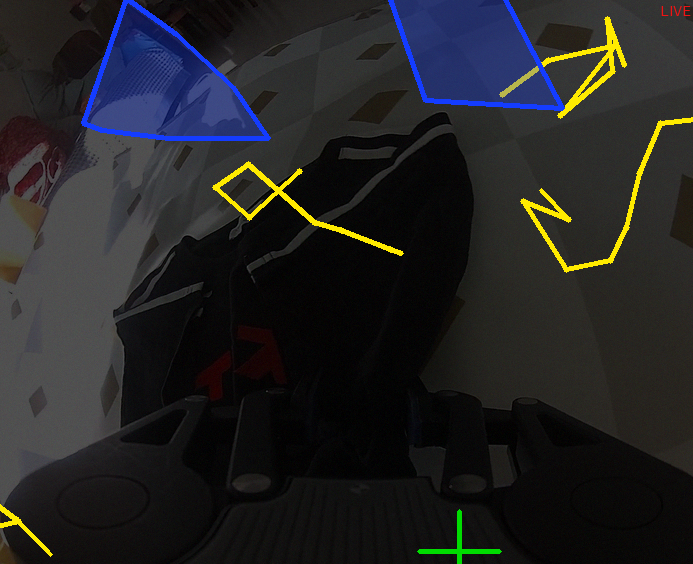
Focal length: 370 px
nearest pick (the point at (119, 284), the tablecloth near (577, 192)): the tablecloth near (577, 192)
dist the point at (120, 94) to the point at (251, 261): 63 in
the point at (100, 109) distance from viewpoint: 45 in
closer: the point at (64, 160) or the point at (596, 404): the point at (596, 404)
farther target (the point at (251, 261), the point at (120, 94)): the point at (120, 94)
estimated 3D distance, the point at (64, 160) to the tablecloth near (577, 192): 56 in
